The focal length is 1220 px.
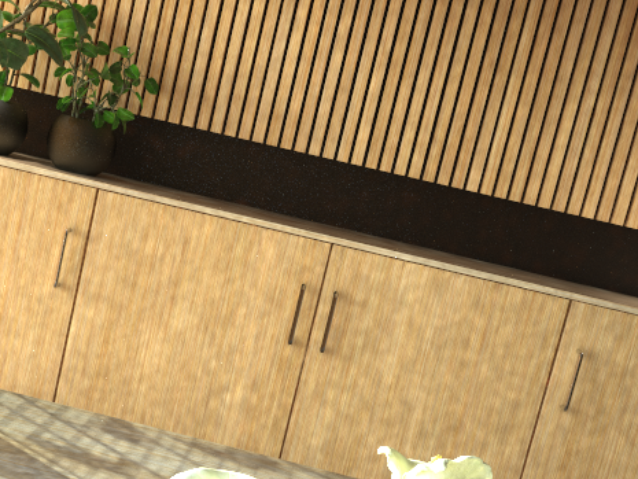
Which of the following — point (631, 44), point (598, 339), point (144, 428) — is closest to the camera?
point (144, 428)

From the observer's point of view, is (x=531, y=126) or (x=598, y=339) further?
(x=531, y=126)

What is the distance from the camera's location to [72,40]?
6282 mm

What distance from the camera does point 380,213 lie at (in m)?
7.02

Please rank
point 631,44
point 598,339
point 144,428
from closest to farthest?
point 144,428 < point 598,339 < point 631,44

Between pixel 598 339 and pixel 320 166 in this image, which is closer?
pixel 598 339

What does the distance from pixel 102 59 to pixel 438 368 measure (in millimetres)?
2513

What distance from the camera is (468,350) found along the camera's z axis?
20.5 feet

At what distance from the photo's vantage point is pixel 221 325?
6.27 m

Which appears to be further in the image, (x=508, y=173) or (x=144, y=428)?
(x=508, y=173)

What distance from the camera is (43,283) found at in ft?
20.6

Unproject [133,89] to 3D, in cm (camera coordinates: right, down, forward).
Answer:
(-103, -83, 679)

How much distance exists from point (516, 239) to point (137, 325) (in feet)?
7.28

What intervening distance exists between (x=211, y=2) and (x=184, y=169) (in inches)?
37.4

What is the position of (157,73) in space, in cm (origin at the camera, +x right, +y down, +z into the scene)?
(-90, -92, 679)

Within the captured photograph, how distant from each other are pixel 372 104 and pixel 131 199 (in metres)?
1.46

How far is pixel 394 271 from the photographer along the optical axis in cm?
623

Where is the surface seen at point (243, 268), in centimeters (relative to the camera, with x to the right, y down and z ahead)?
(-39, 15, 625)

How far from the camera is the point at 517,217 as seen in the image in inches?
276

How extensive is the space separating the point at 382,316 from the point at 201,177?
57.8 inches

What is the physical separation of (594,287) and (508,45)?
1432 mm

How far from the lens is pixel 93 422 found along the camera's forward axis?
2942mm

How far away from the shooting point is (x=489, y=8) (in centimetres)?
673
